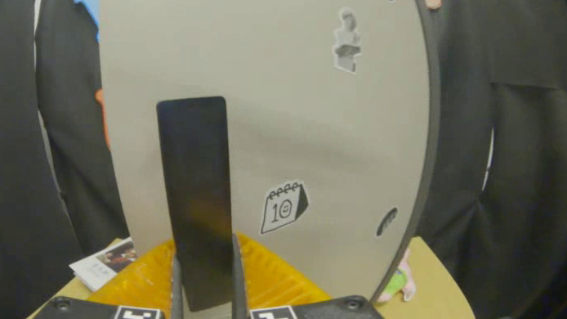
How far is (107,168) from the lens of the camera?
80.6 centimetres

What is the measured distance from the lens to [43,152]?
2.284 ft

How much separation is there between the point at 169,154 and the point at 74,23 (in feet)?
3.425

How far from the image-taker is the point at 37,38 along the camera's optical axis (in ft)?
1.915

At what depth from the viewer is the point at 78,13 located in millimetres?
611

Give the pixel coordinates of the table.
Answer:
(436, 311)

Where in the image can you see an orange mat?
(277,279)

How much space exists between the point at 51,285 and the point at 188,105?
128.0 cm

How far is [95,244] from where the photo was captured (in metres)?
0.881

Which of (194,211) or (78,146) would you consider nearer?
(194,211)

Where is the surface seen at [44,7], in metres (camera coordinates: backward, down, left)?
(-0.546, -0.717, 0.921)

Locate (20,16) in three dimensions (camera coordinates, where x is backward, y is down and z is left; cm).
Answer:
(-44.4, -61.2, 92.9)

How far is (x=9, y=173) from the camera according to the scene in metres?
0.545

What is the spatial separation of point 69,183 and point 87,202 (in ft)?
0.393

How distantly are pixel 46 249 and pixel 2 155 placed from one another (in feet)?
1.615

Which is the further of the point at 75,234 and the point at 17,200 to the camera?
the point at 75,234

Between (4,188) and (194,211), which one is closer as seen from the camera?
(194,211)

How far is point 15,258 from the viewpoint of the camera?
0.537m

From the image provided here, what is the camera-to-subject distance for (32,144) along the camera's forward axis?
64.1 centimetres
